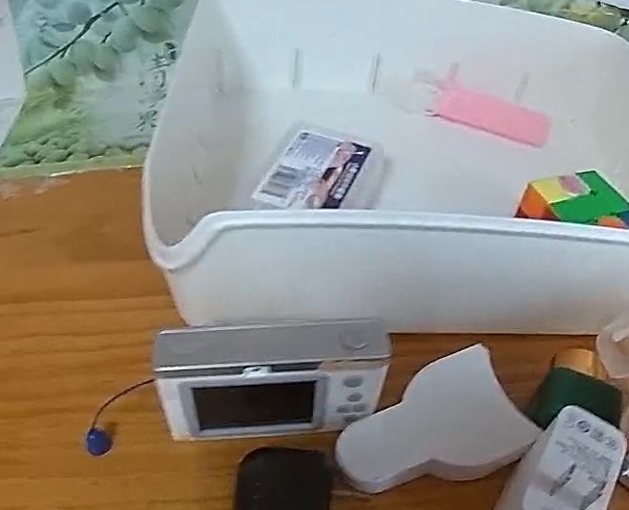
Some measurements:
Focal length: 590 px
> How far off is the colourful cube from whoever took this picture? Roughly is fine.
291 millimeters.
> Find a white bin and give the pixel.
column 451, row 278
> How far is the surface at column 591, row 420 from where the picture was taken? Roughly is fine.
203 millimeters.
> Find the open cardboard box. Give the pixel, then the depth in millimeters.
I don't see any open cardboard box in this image.
